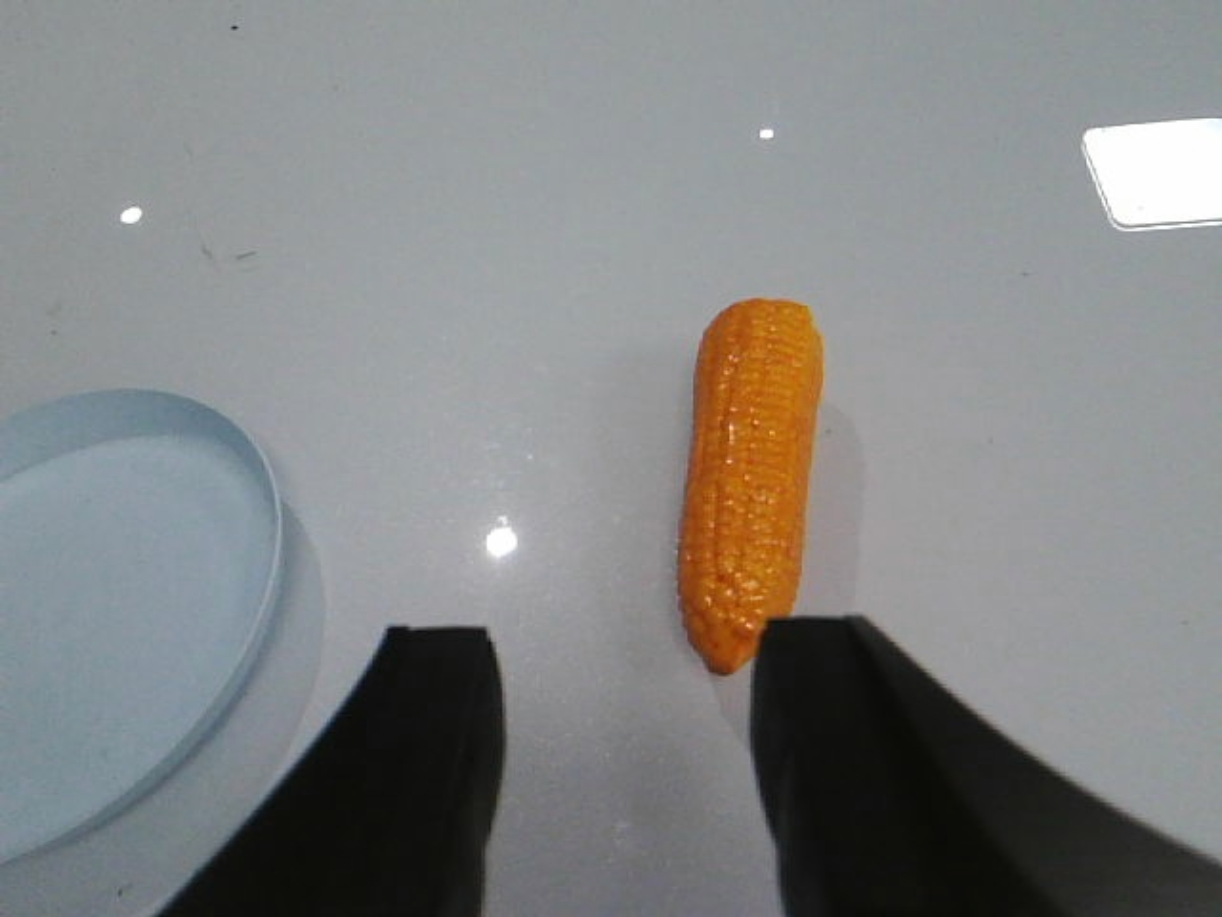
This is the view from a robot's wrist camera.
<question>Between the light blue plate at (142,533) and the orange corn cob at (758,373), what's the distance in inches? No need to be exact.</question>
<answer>10 in</answer>
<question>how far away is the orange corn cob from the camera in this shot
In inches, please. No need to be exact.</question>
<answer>12 in</answer>
